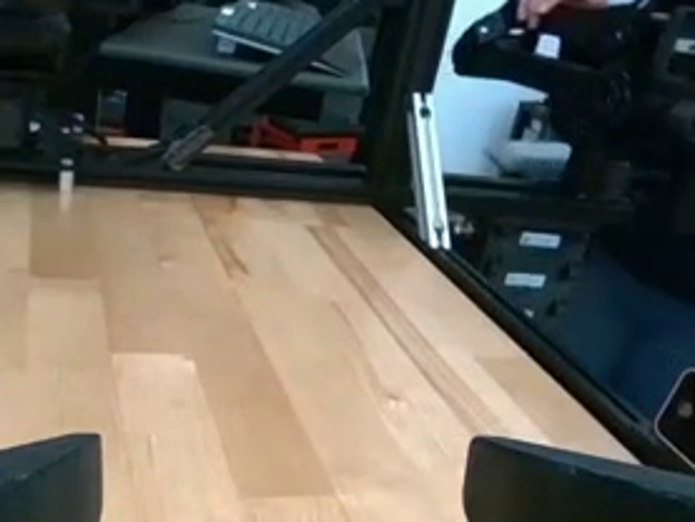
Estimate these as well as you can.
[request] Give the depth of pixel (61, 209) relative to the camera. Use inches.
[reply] 30.0 inches
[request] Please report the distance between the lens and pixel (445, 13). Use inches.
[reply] 34.6 inches
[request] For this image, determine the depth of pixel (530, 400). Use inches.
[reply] 22.3 inches
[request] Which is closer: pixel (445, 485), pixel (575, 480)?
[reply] pixel (575, 480)
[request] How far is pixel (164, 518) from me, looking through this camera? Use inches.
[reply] 14.3 inches
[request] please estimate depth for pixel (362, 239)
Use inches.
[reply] 33.4 inches
